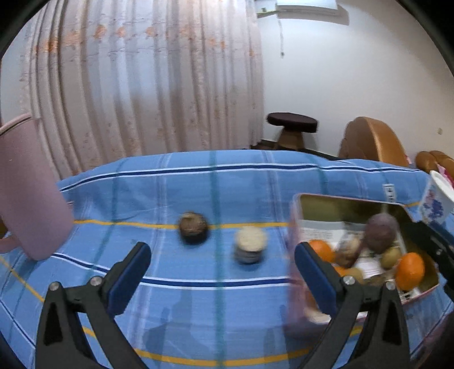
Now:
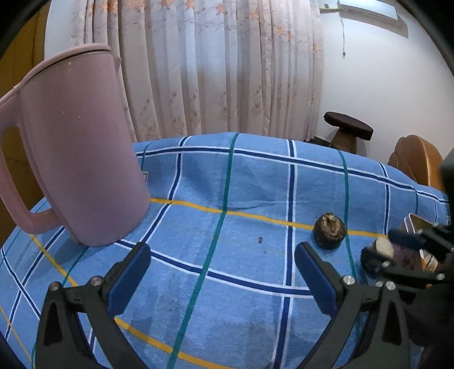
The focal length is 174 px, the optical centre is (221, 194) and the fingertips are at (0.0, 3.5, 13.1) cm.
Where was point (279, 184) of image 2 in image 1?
[150, 194]
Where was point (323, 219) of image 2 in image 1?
[182, 217]
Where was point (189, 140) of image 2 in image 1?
[94, 171]
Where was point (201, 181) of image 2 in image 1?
[101, 202]
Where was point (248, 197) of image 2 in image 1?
[129, 209]
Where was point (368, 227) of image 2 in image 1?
[249, 218]
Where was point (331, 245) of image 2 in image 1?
[196, 241]
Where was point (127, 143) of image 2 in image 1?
[51, 183]
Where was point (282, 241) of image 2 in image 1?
[150, 240]
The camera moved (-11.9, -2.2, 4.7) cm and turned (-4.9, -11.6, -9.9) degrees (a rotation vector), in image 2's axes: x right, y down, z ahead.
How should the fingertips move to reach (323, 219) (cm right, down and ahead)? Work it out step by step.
Match in image 1: (182, 217)
Lens distortion: too large to triangulate
Estimated depth ≈ 16.5 cm
Right of the camera ≈ 11.0 cm
Down from the camera ≈ 2.7 cm
Offset = (right, down, depth) - fingertips = (11.0, 2.7, 16.5) - (0.0, 3.5, 13.1) = (11.0, -0.8, 3.4) cm
Between the fingers? no
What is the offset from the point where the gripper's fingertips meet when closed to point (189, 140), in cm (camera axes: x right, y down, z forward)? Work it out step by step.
Match in image 1: (94, 171)
Lens distortion: too large to triangulate
Estimated depth ≈ 24.6 cm
Right of the camera ≈ -4.8 cm
Down from the camera ≈ -7.9 cm
Offset = (right, down, depth) - fingertips = (-4.8, -7.9, 24.6) - (0.0, 3.5, 13.1) = (-4.8, -11.4, 11.5) cm
Between the fingers? no
